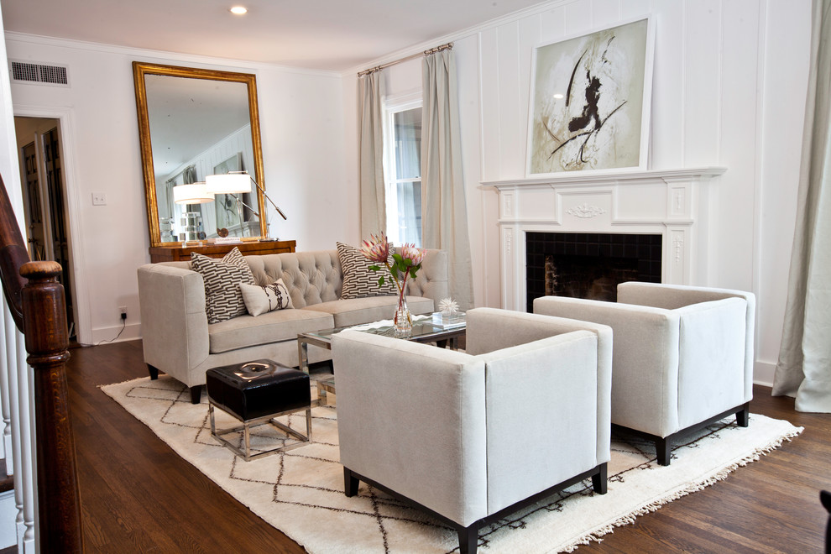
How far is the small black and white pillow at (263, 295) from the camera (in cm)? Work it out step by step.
Endpoints: (243, 300), (287, 290)
Physical span ≈ 31.1 cm
Apparent span = √((287 − 243)² + (300 − 290)²) = 45 px
Focal length ≈ 630 px
Depth = focal length × physical span ÷ apparent span = 630 × 31.1 ÷ 45 = 435.4 cm
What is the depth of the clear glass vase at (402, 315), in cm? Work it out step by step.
Endpoints: (402, 294), (402, 336)
Physical span ≈ 25.2 cm
Apparent span = 336 − 294 = 42 px
Depth = focal length × physical span ÷ apparent span = 630 × 25.2 ÷ 42 = 378.0 cm
